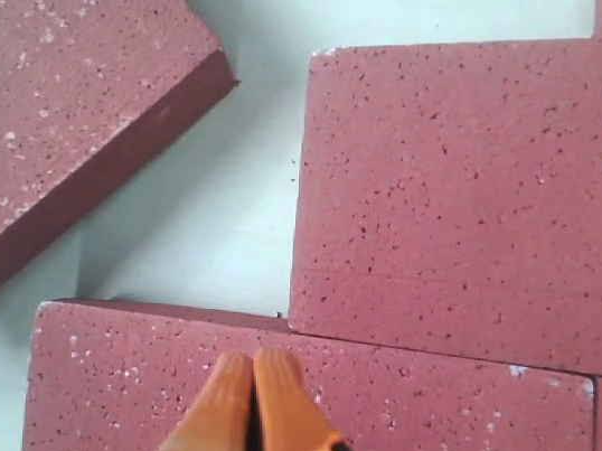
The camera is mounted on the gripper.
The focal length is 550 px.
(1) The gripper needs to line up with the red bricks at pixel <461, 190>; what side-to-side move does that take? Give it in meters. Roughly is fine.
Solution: 0.08 meters to the right or so.
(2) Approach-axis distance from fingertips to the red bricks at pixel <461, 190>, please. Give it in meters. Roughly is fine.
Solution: I'd say 0.10 meters.
